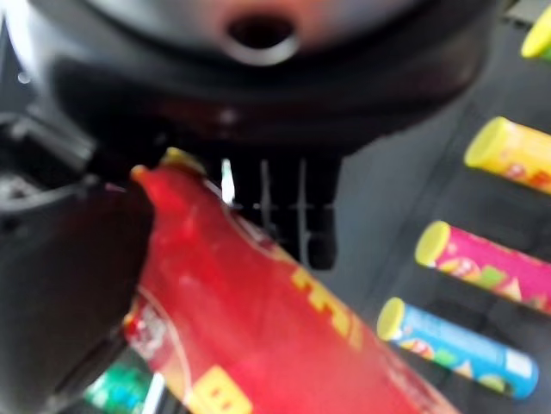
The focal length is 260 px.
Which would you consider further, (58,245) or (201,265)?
(201,265)

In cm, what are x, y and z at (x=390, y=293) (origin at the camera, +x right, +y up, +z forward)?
(23.0, -15.5, 51.8)

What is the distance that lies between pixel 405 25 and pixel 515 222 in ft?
1.81

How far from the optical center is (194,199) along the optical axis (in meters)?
0.09

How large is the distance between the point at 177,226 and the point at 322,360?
0.201ft

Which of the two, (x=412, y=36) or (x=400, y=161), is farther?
(x=400, y=161)

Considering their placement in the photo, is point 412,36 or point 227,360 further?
point 227,360

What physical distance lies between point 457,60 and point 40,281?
0.348 ft

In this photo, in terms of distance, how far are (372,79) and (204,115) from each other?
1.48 inches

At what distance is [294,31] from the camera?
0.04 m

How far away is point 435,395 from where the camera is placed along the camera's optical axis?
91 millimetres

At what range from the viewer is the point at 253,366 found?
0.249 ft

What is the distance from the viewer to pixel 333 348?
81mm

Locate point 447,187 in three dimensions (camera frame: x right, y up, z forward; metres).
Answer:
(0.313, 0.051, 0.473)

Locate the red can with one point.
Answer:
(259, 328)

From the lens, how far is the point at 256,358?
7.6 cm

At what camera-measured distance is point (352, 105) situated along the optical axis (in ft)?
0.20

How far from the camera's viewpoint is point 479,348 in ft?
1.12
